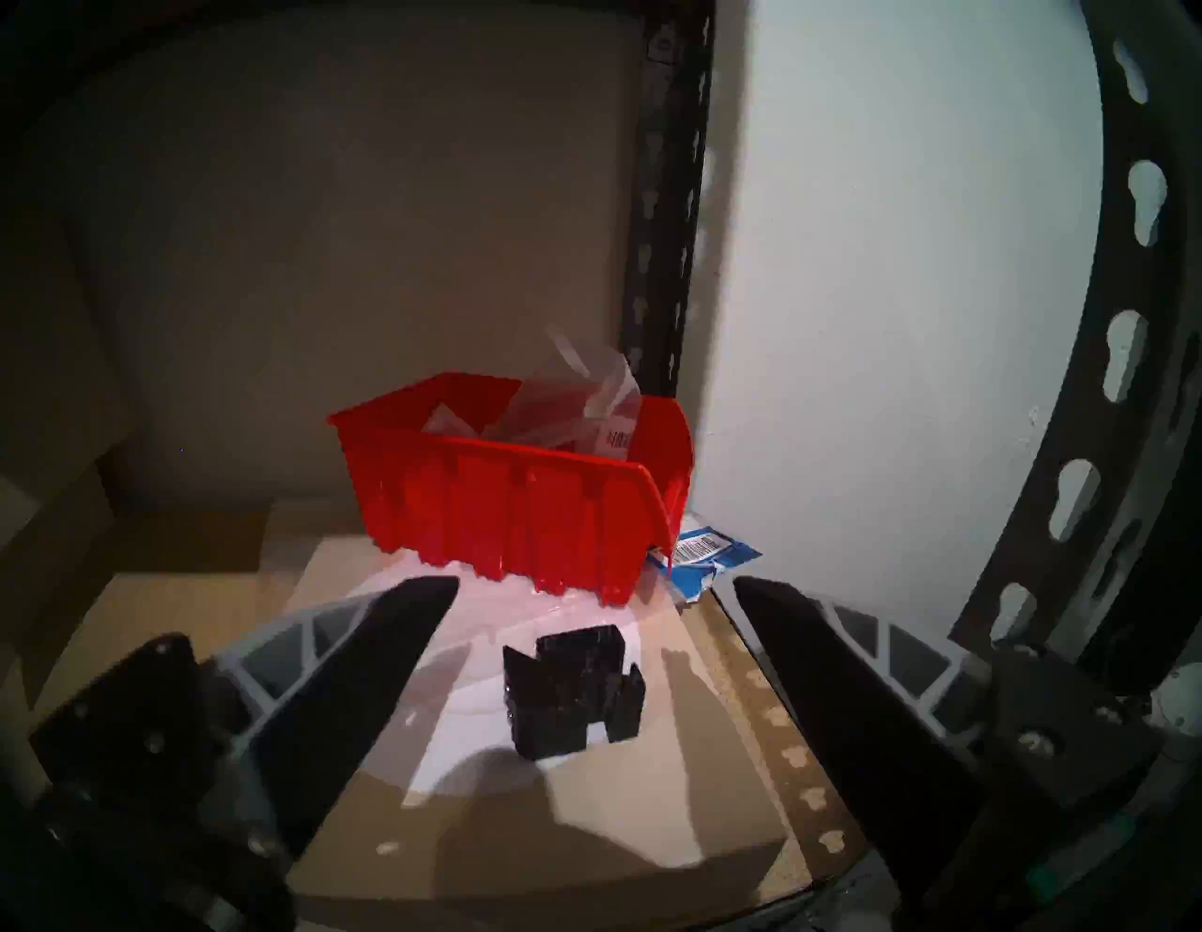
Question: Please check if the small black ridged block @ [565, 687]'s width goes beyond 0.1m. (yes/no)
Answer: No.

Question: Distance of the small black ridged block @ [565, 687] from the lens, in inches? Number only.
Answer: 5.4

